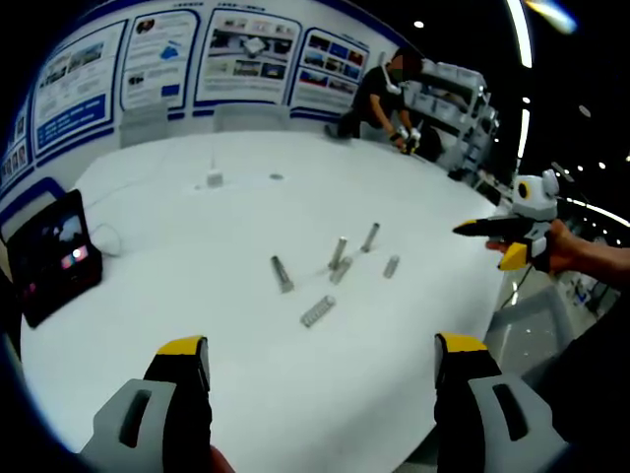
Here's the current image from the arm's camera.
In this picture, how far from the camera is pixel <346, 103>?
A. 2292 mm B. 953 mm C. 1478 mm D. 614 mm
A
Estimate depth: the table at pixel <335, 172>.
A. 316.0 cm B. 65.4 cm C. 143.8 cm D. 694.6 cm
B
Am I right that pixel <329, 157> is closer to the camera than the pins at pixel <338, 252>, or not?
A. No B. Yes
A
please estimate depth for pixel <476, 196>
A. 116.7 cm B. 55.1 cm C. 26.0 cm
A
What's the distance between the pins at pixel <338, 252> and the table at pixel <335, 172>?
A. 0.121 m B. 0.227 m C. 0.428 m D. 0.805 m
C
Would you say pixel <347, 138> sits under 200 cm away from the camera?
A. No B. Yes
B
